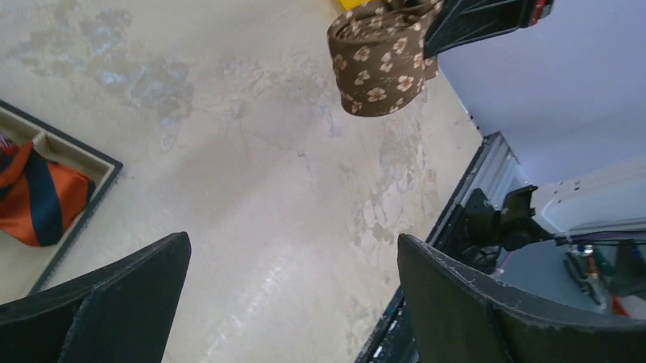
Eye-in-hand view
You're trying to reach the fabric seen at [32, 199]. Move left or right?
left
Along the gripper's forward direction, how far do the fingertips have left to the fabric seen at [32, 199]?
79mm
